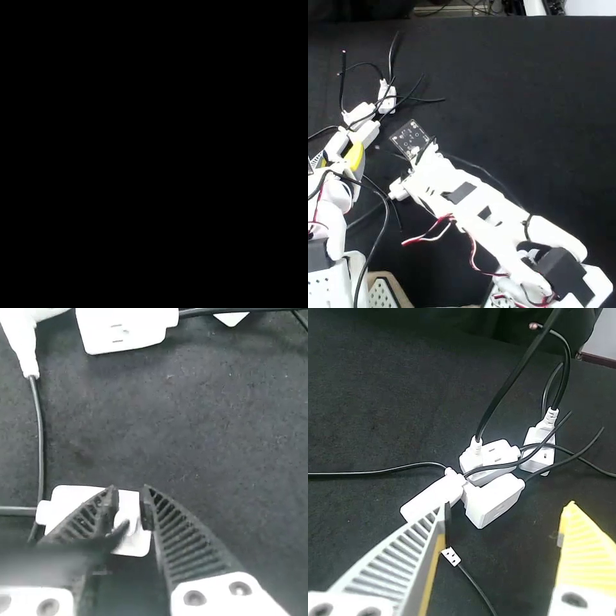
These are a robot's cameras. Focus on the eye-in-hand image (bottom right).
What is the depth value of the white rectangular plastic outlet block @ (493, 500)?
A. 145 mm
B. 57 mm
C. 91 mm
D. 231 mm
=> D
Depth estimate for pixel (357, 326), please.
A. 560 mm
B. 385 mm
C. 814 mm
=> B
How far is pixel (380, 338) from me, looking through this camera?
A. 377 mm
B. 225 mm
=> A
Depth of pixel (577, 471) minus depth of pixel (452, 572)?
A. 72 mm
B. 36 mm
C. 18 mm
D. 146 mm
=> A
Judging from the image, how far is pixel (522, 417) from the white rectangular plastic outlet block @ (493, 500)?
A. 134 mm
B. 282 mm
=> A
